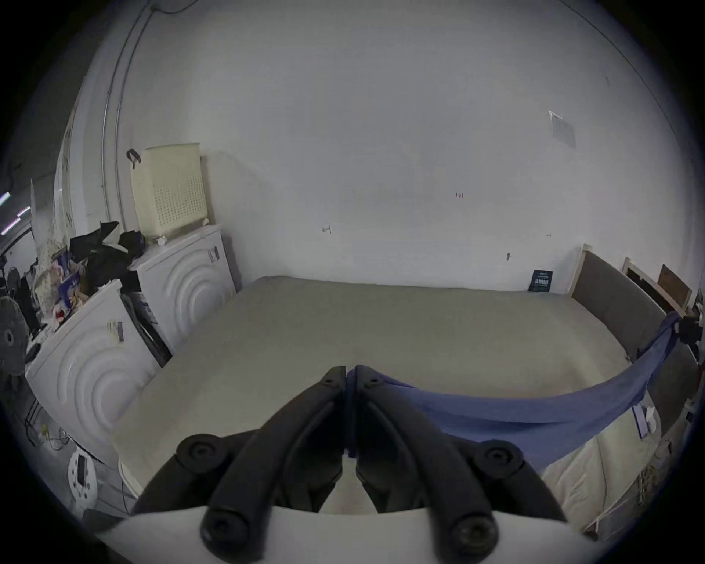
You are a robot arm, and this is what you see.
point <208, 178> z-depth (centimetres):
96
Distance (point <516, 390>, point <208, 178>) (centimetres):
174
sensor-to-point <183, 336> distance (centimetres):
73
point <461, 196> compared to point <239, 255>, nearer:
point <461, 196>
3D dist point <239, 255> to point <269, 155> (centimetres):
63
point <516, 390> distance from viewpoint (centimetres):
44
point <269, 155> camera distance (centimetres):
87
